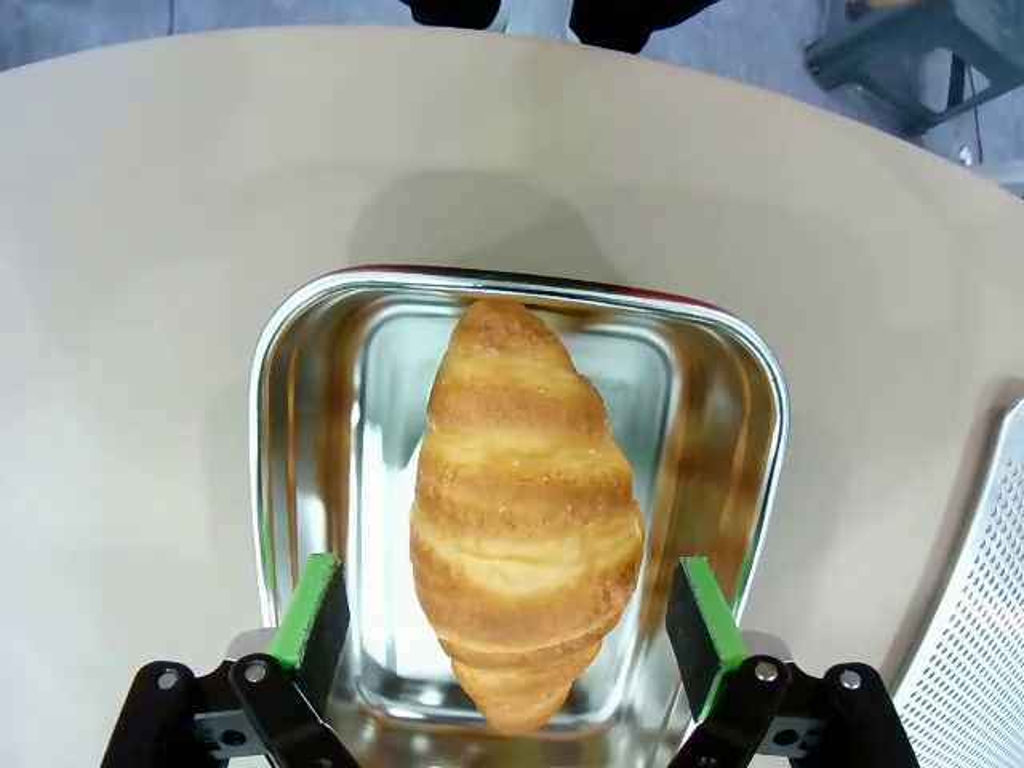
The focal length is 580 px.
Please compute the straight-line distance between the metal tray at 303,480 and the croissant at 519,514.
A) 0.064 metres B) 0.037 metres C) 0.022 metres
A
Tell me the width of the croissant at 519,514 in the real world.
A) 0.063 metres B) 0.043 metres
A
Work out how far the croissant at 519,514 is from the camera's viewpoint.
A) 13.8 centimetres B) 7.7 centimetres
A
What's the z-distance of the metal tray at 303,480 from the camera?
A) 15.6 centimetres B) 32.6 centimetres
A
